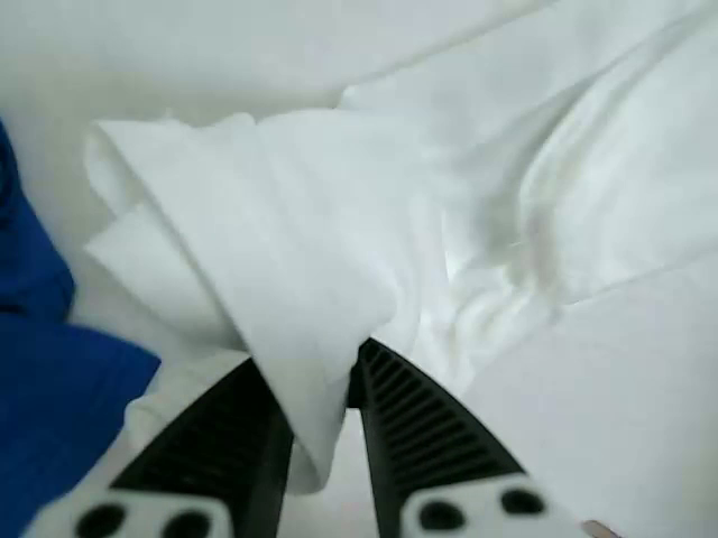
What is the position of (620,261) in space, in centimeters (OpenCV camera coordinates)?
(11.4, -0.3, 22.0)

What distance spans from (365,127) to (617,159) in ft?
0.340

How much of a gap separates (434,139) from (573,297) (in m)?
0.093

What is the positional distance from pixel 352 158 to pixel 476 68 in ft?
0.194

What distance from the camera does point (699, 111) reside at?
0.651 feet

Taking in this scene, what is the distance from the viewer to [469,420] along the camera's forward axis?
4.08 inches

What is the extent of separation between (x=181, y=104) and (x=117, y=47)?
3.0 cm

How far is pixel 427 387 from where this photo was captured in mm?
117

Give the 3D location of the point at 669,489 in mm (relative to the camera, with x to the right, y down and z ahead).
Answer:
(158, 113, 258)

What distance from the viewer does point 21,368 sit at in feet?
0.760

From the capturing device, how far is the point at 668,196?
0.692 ft

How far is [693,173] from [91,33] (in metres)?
0.244

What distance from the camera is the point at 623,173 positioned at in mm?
208

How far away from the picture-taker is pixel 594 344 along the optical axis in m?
0.235

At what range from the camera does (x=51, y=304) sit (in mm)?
224

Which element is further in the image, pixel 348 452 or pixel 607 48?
pixel 348 452

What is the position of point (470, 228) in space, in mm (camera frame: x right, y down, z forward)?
(53, -19, 240)

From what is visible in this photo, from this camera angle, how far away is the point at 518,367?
0.784 feet

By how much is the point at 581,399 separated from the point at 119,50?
251 mm
